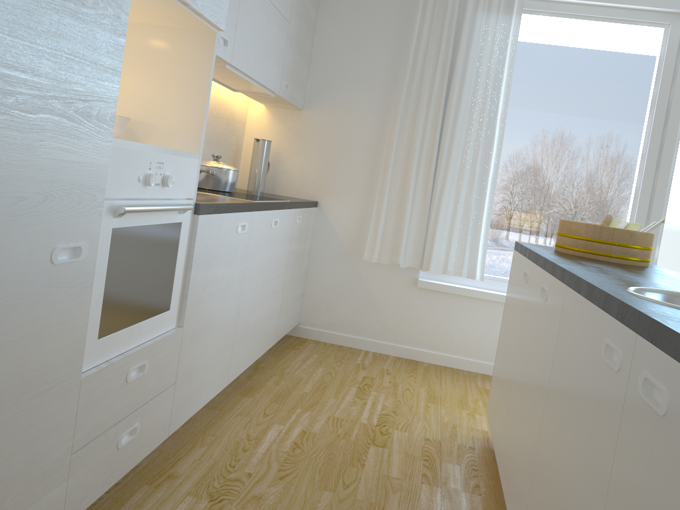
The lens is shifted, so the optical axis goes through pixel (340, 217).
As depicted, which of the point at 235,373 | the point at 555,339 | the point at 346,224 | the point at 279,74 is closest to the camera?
the point at 555,339

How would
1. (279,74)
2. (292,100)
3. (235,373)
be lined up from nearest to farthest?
(235,373) → (279,74) → (292,100)

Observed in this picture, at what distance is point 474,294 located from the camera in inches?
151

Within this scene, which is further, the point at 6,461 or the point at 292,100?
the point at 292,100

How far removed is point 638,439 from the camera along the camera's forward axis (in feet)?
3.19

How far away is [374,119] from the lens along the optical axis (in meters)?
3.95

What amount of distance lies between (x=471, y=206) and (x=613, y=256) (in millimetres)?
1451

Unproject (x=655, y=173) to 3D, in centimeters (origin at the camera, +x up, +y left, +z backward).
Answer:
(28, -203, -377)

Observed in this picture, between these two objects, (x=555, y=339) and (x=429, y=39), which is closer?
(x=555, y=339)

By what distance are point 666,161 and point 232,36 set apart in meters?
2.80

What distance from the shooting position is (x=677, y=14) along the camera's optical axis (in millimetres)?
3669

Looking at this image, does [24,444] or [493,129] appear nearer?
[24,444]

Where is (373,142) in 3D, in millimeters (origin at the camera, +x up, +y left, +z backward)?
(508, -226, -3955)

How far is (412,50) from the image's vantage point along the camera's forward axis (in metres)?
3.82

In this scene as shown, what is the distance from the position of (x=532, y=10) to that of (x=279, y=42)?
1721 mm

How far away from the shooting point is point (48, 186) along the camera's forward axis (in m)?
1.25

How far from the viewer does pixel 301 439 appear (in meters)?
2.48

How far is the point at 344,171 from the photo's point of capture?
3996mm

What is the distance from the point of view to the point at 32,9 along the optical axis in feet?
3.69

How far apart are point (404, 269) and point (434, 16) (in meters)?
1.67

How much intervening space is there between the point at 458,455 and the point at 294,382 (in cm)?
98

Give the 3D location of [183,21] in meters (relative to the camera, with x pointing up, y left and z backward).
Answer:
(0.65, 0.51, -1.93)

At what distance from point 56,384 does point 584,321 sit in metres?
1.27
